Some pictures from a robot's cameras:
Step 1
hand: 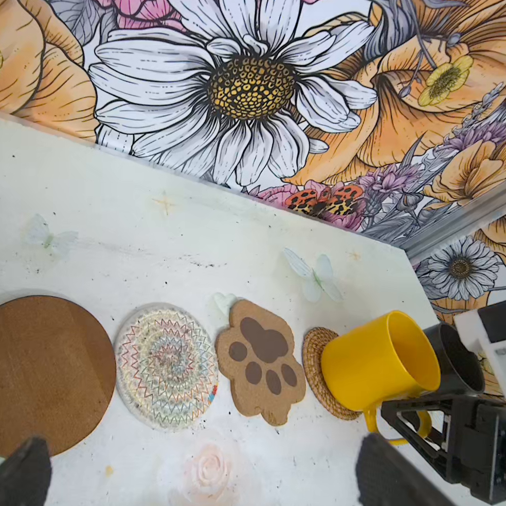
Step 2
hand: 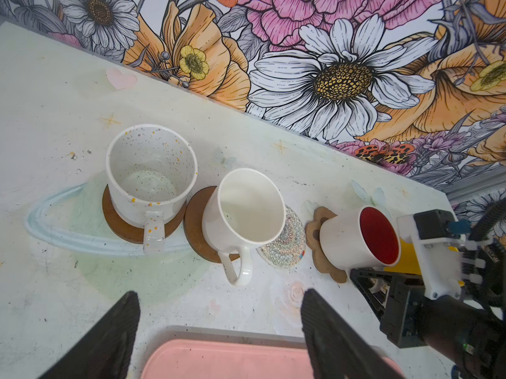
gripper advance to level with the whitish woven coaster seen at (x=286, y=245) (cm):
20.6
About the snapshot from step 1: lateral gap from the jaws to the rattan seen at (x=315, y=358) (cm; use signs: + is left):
-13.9
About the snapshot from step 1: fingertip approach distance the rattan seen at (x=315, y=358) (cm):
26.8
